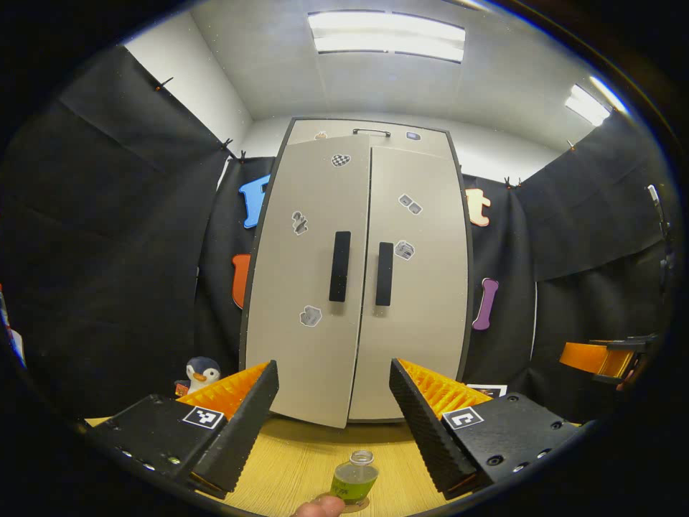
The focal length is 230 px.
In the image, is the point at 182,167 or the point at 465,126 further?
the point at 465,126

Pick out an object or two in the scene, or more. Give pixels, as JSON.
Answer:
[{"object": "coaster", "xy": [357, 506]}]

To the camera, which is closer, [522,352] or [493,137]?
[522,352]

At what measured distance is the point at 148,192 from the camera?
62.2 cm

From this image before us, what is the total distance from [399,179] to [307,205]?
0.220 metres

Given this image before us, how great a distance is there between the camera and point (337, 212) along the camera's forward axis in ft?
1.544

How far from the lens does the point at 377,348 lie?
16.19 inches

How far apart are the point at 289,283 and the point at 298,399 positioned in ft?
0.931

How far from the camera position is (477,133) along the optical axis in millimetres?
1515

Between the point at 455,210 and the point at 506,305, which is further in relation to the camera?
the point at 506,305

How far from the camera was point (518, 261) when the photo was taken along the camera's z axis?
2.874ft

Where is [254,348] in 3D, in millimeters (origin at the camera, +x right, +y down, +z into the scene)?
(-192, 219, 429)

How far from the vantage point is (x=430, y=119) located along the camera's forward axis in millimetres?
1600

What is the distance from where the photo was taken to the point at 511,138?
1.517 m

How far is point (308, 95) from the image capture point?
5.117ft

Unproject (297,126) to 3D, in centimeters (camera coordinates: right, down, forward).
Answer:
(-15.3, -50.0, 63.7)

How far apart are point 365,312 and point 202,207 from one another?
99.1 centimetres

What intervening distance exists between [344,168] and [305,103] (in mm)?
1853
